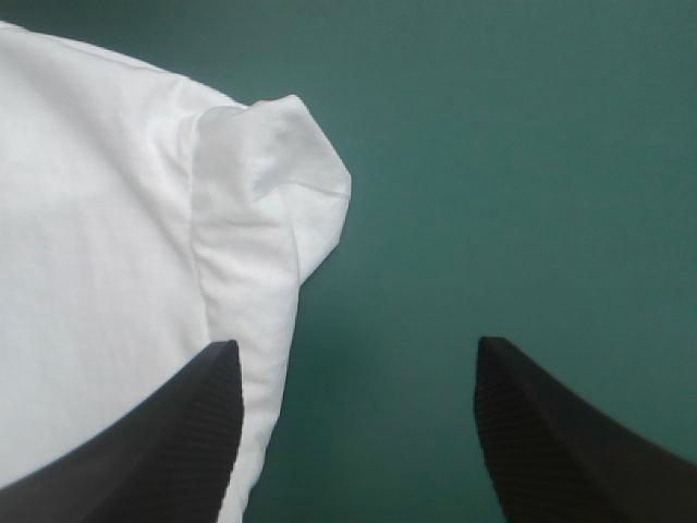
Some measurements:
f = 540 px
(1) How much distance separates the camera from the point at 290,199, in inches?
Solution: 12.1in
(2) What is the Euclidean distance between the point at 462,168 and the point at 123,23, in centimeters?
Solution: 21.5cm
